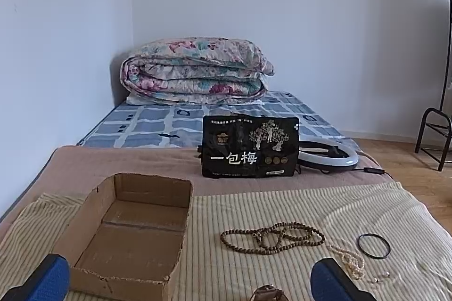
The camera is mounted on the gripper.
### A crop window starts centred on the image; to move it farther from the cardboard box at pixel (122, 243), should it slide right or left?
right

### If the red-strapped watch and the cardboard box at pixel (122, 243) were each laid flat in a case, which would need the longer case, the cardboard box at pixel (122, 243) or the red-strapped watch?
the cardboard box

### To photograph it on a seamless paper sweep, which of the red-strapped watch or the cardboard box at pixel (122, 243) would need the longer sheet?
the cardboard box

